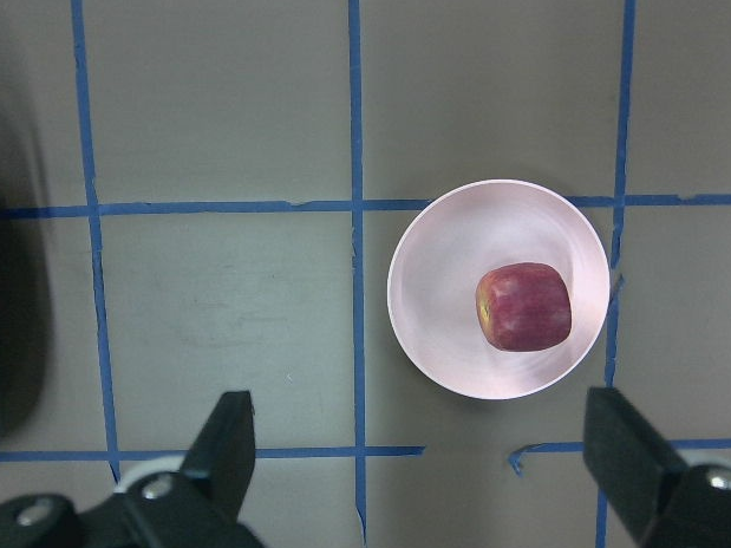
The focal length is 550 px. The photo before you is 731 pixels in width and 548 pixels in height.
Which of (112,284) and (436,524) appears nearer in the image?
(112,284)

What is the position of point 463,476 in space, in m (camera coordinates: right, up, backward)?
(0.095, -0.196, -0.535)

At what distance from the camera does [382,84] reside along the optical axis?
48.2cm

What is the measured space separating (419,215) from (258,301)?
16.9 centimetres

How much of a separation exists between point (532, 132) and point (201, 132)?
0.960 feet

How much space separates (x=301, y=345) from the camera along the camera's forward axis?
20.35 inches

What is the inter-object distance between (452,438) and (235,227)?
28.5 cm

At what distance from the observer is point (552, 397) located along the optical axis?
52.3 cm

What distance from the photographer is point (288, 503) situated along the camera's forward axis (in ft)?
1.775

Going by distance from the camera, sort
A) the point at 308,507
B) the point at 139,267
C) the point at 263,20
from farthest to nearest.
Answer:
1. the point at 308,507
2. the point at 139,267
3. the point at 263,20

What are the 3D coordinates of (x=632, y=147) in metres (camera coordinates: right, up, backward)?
(0.239, 0.114, -0.488)

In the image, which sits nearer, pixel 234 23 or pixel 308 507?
pixel 234 23

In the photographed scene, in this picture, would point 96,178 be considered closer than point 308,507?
Yes

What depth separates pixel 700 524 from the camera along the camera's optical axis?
8.0 cm

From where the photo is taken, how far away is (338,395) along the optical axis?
1.719 ft

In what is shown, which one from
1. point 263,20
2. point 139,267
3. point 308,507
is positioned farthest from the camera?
point 308,507

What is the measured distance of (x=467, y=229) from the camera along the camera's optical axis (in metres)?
0.494

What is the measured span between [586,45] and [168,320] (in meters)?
0.448

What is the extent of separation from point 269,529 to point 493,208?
0.376 m

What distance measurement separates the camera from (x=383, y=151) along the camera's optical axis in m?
0.490

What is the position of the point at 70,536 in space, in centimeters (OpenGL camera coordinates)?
(-4.9, -4.4, -9.4)

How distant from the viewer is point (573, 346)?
1.615 feet

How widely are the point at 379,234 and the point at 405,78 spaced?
0.454ft
